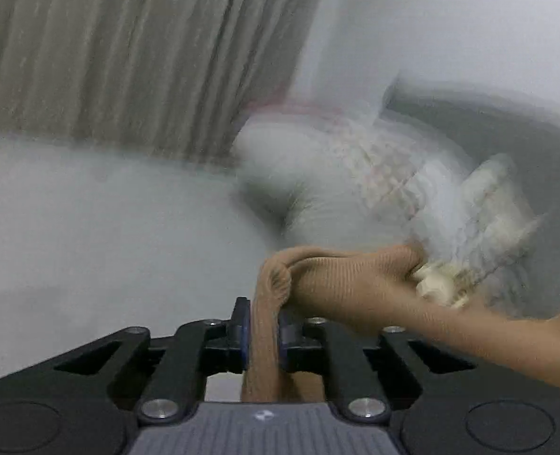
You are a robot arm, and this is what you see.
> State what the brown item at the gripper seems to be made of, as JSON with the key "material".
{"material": "fabric"}
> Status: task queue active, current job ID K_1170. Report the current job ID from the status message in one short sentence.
The current job ID is K_1170.
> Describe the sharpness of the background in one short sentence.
The background is blurry, with soft, smeared shapes.
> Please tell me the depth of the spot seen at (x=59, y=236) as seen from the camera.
57cm
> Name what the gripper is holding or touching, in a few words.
A piece of brown cloth
